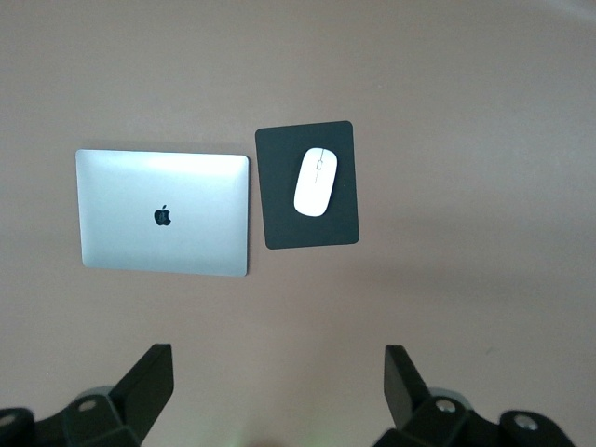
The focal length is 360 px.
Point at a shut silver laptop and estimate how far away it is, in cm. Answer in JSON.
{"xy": [163, 211], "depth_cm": 63.0}
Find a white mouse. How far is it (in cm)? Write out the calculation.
Location: (316, 181)
Edge pixels: (307, 215), (324, 149)
Apparent span = √((324 - 307)² + (215 - 149)²) = 68 px
Actual span ≈ 11.3 cm
Depth = focal length · actual span / apparent span = 360 · 11.3 / 68 = 59.8 cm
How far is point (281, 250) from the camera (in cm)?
64.1
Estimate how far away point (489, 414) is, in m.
0.673
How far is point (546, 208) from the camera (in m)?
0.607
